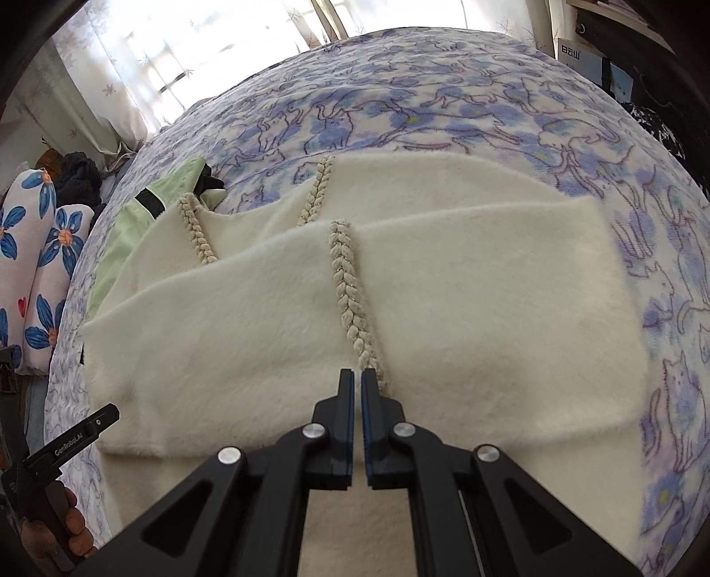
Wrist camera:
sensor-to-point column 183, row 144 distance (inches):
20.3
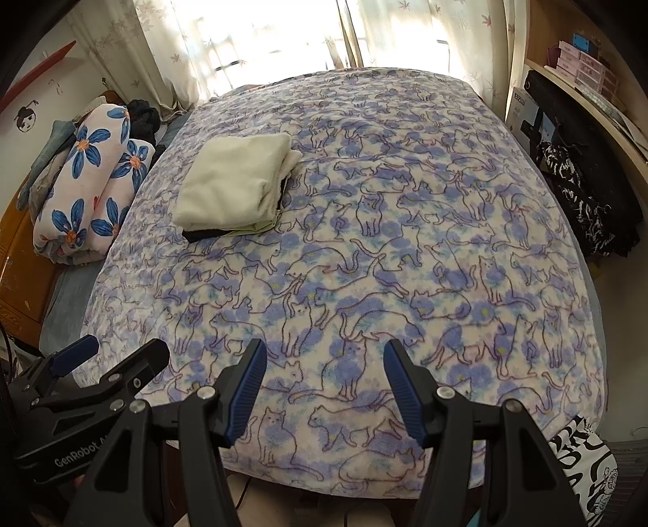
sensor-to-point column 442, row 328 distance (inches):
15.0
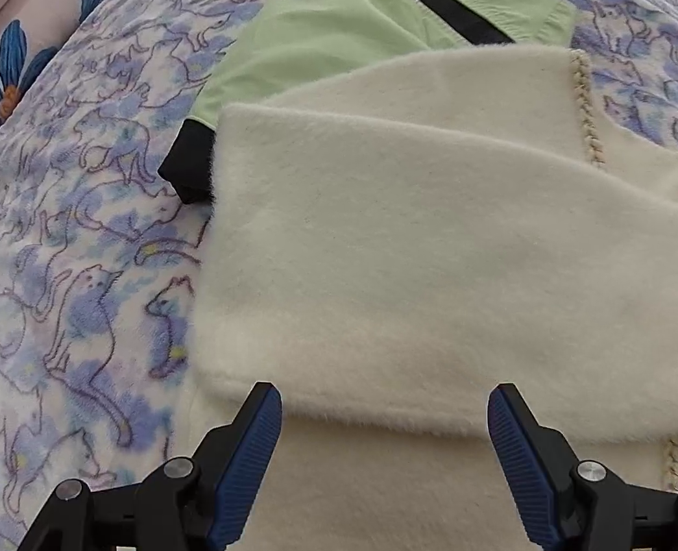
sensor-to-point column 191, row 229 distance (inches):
10.9
